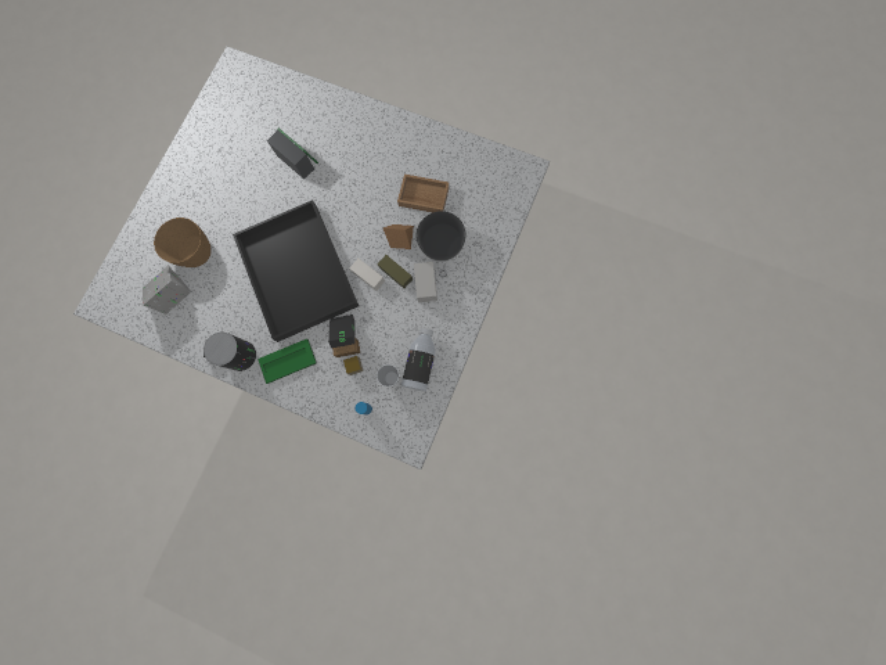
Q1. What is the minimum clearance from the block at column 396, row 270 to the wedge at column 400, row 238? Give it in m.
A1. 0.028 m.

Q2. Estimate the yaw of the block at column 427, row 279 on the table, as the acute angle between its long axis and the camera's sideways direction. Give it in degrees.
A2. 84°.

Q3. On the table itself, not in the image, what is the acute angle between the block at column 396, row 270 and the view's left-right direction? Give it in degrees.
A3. 41°.

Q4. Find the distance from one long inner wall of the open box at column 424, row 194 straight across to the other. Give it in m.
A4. 0.063 m.

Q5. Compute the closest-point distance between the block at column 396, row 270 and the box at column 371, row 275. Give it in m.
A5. 0.015 m.

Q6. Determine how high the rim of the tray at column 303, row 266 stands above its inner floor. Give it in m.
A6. 0.029 m.

